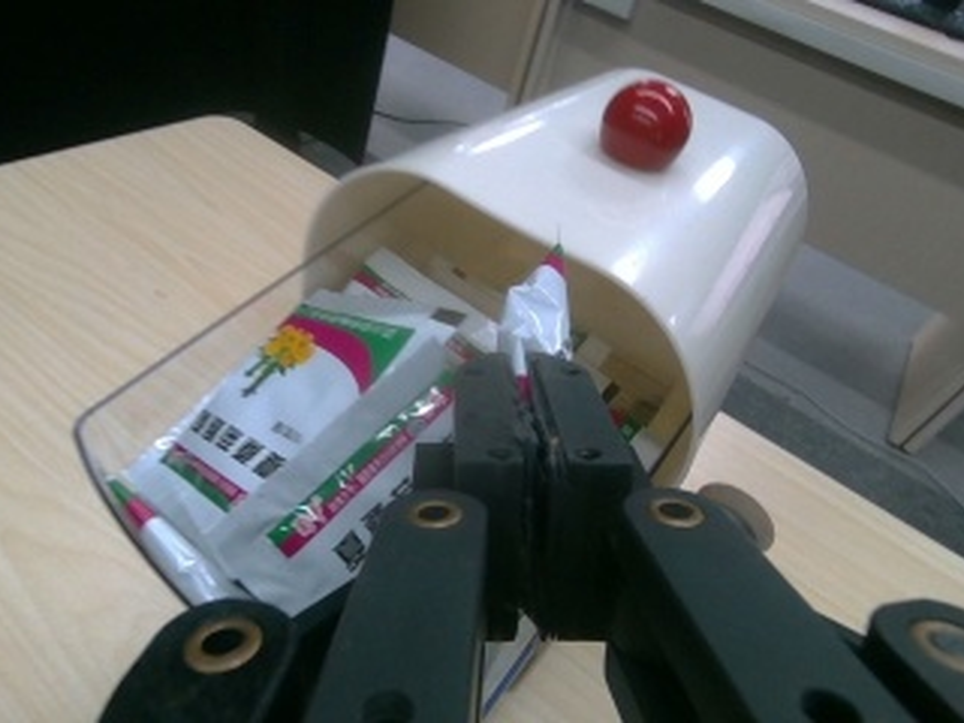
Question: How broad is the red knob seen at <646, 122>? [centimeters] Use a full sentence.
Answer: The span of the red knob seen at <646, 122> from edge to edge is 2.5 cm.

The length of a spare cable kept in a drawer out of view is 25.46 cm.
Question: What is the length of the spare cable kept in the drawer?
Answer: 25.46 cm

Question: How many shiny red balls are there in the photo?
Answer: One

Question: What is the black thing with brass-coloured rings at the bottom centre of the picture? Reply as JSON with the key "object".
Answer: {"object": "robot gripper"}

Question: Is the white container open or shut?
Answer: Open

